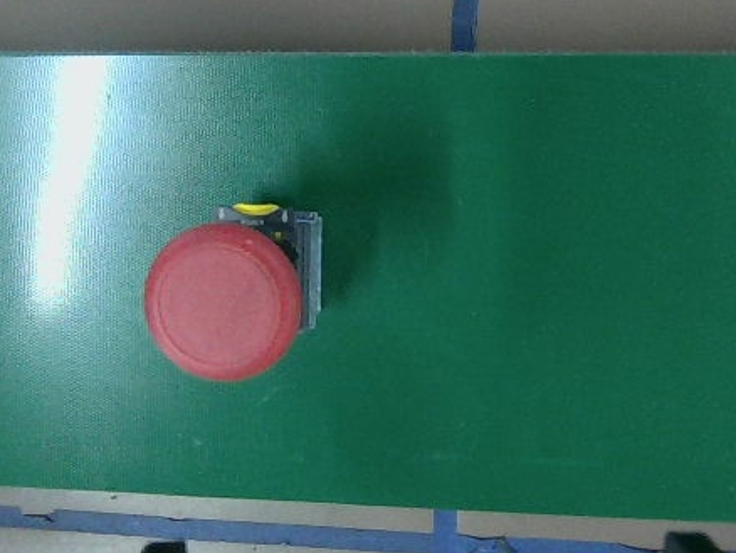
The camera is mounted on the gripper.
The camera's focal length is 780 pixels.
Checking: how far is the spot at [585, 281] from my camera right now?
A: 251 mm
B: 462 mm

A: 251 mm

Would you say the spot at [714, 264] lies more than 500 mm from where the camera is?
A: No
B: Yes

A: No

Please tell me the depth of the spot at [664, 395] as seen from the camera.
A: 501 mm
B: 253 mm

B: 253 mm

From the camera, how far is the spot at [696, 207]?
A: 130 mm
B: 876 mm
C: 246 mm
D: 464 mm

C: 246 mm

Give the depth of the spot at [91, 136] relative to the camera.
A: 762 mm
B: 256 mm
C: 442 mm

B: 256 mm

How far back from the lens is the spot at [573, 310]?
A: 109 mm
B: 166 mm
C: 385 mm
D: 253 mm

D: 253 mm

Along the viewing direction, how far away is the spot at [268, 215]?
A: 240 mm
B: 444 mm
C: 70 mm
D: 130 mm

A: 240 mm

